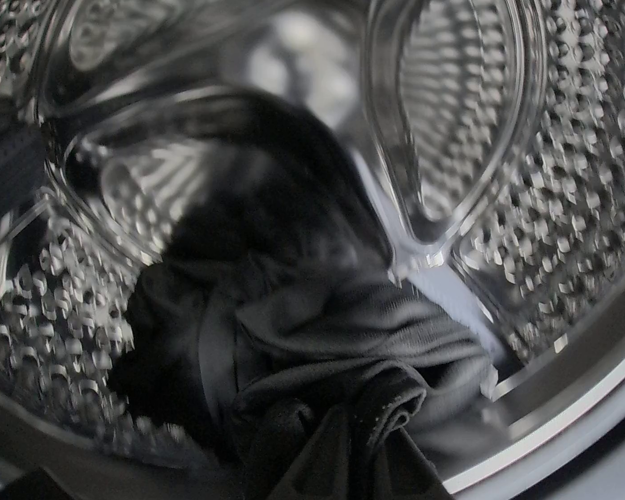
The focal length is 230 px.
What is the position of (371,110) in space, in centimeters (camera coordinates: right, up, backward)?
(4.4, 11.6, -17.5)

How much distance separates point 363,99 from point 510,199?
20.0cm

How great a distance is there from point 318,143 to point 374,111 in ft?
0.174

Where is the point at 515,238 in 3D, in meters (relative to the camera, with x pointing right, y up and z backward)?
(0.221, 0.021, -0.200)

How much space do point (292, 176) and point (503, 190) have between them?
9.48 inches

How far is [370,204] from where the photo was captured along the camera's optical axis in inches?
8.94

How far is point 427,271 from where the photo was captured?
26.4cm

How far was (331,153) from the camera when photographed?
7.61 inches

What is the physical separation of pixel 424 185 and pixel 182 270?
26.3cm

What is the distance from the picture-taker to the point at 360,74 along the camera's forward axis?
158 mm

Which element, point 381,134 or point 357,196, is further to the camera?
point 357,196

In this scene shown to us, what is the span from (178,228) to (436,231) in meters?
0.302

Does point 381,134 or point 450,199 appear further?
point 450,199

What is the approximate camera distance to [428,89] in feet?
0.571

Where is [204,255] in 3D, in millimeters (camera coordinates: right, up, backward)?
(-123, -4, -260)

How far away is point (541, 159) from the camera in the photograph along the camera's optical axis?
17.3cm

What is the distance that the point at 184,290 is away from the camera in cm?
20.8

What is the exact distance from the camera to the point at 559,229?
0.150 meters

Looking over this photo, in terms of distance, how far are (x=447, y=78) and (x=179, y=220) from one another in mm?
302

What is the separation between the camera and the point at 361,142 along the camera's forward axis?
0.627 feet
